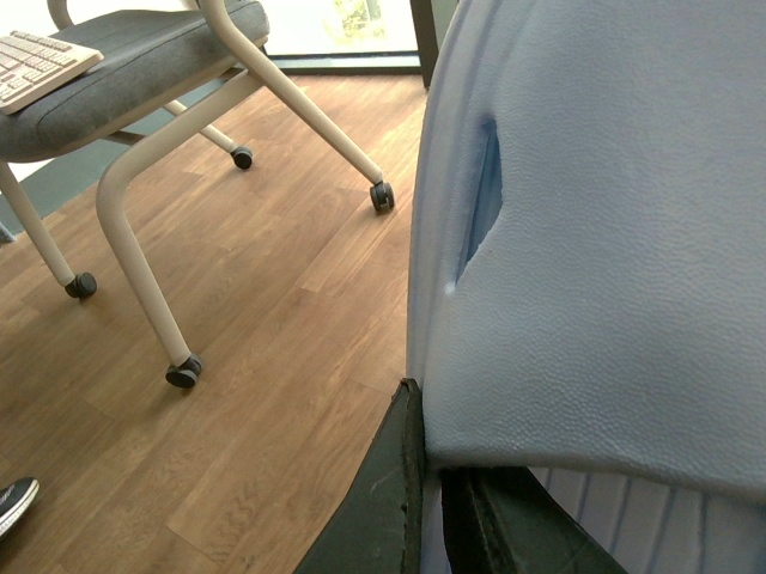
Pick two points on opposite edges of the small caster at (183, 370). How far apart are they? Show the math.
Actual size: about 5.6 cm
Opposite edges: (177, 385), (192, 354)
Size in pixels = sqrt((192 - 177)^2 + (385 - 354)^2) = 34 px
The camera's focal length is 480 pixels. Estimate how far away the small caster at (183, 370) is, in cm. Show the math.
Depth = focal length * actual size / size in pixels = 480 * 5.6 / 34 = 79.1 cm
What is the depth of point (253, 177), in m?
1.268
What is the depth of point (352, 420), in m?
0.690
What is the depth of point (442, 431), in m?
0.073
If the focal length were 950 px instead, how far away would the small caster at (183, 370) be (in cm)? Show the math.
Depth = focal length * actual size / size in pixels = 950 * 5.6 / 34 = 156.5 cm
